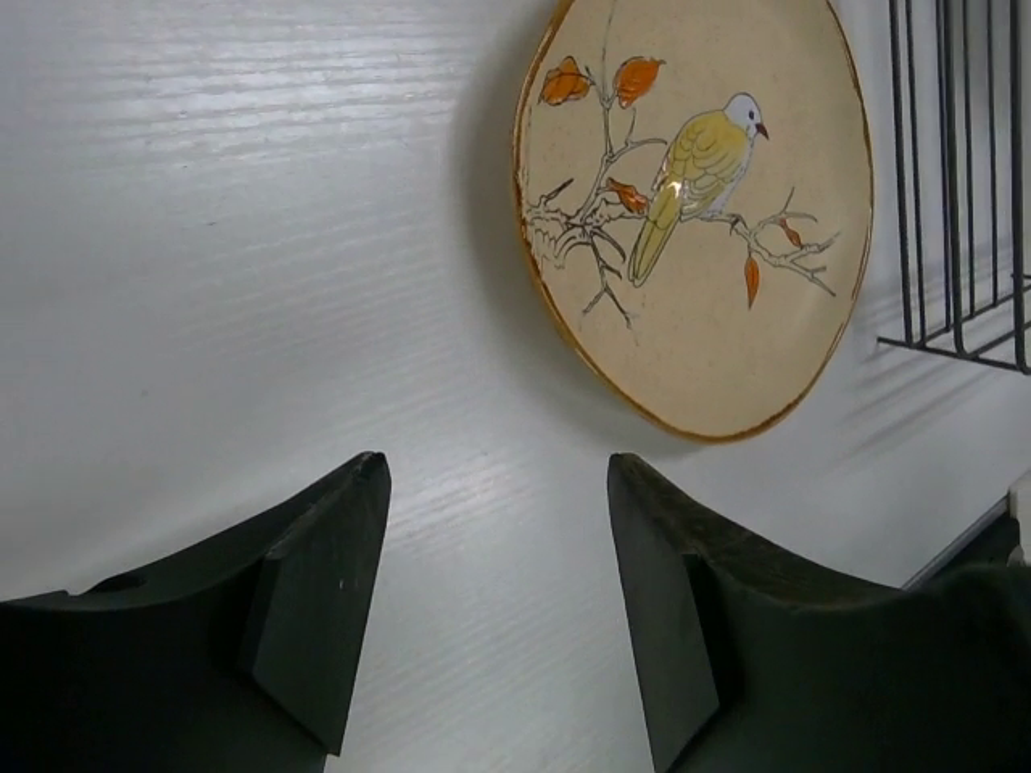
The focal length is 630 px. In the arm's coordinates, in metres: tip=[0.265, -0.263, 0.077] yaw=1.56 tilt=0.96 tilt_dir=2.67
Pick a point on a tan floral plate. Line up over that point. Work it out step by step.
Tan floral plate: at (693, 148)
Going straight down, the gripper lands at: (394, 435)
Offset right in the picture ≈ 0.124 m
Offset up in the picture ≈ 0.107 m
Picture right, in the arm's axes = (cos(yaw), sin(yaw)) = (cos(1.56), sin(1.56)) = (0.011, 1.000)
Picture up, in the arm's axes = (-sin(yaw), cos(yaw)) = (-1.000, 0.011)
Move = offset right * picture right + offset up * picture up = 0.124 * (0.011, 1.000) + 0.107 * (-1.000, 0.011) = (-0.106, 0.125) m
Goal = tip + move = (0.265, -0.263) + (-0.106, 0.125) = (0.159, -0.138) m
Length of the move = sqrt((-0.106)^2 + 0.125^2) = 0.164 m
Already lined up (within 0.02 m)? 0.164 >= 0.02, so no
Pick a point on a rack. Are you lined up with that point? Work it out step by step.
Rack: at (957, 89)
Going straight down, the gripper lands at: (394, 435)
Offset right in the picture ≈ 0.358 m
Offset up in the picture ≈ 0.183 m
Picture right, in the arm's axes = (cos(yaw), sin(yaw)) = (cos(1.56), sin(1.56)) = (0.011, 1.000)
Picture up, in the arm's axes = (-sin(yaw), cos(yaw)) = (-1.000, 0.011)
Move = offset right * picture right + offset up * picture up = 0.358 * (0.011, 1.000) + 0.183 * (-1.000, 0.011) = (-0.179, 0.360) m
Goal = tip + move = (0.265, -0.263) + (-0.179, 0.360) = (0.086, 0.097) m
Length of the move = sqrt((-0.179)^2 + 0.360^2) = 0.402 m
Lined up (within 0.02 m)? 0.402 >= 0.02, so no
